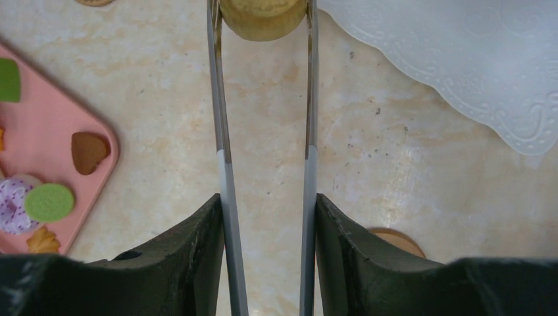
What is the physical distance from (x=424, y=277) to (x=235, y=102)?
26.4cm

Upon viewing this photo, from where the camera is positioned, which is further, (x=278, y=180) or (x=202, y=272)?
(x=278, y=180)

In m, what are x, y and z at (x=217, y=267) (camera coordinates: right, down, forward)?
(-0.024, 0.043, 0.112)

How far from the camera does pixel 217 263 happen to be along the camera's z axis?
0.11 m

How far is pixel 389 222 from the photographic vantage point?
0.27 meters

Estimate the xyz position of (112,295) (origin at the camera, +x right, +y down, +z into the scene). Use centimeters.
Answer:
(-2.7, 2.2, 4.6)

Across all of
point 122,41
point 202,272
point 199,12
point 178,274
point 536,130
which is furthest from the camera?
point 122,41

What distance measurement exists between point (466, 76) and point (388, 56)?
6.6cm

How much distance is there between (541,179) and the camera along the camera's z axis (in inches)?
9.42

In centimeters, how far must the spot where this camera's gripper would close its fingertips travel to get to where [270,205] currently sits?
14.5

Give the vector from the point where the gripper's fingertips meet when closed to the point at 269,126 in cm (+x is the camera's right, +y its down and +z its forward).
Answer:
(-0.6, -5.4, 13.3)

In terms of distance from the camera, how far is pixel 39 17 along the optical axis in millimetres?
323

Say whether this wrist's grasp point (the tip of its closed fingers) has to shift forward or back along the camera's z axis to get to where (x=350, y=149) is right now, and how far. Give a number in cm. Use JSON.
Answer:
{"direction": "forward", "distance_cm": 12.0}

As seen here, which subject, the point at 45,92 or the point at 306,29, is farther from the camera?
the point at 45,92

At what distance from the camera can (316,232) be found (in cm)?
13.2

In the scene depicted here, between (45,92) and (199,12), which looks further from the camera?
(45,92)

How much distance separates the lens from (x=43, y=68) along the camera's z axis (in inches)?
12.96

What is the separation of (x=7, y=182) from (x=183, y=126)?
0.21 meters

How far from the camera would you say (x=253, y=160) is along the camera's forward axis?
0.950ft

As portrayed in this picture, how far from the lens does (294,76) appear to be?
272 millimetres

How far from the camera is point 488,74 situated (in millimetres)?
233

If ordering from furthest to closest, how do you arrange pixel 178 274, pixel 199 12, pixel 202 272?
pixel 199 12
pixel 202 272
pixel 178 274

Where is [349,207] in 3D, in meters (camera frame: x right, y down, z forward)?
(0.068, 0.045, 0.275)

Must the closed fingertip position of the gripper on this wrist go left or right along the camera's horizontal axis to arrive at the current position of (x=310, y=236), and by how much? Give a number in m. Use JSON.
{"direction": "right", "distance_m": 0.018}

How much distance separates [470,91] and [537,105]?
0.05 meters

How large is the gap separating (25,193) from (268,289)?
291 mm

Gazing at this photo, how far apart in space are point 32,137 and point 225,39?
267 mm
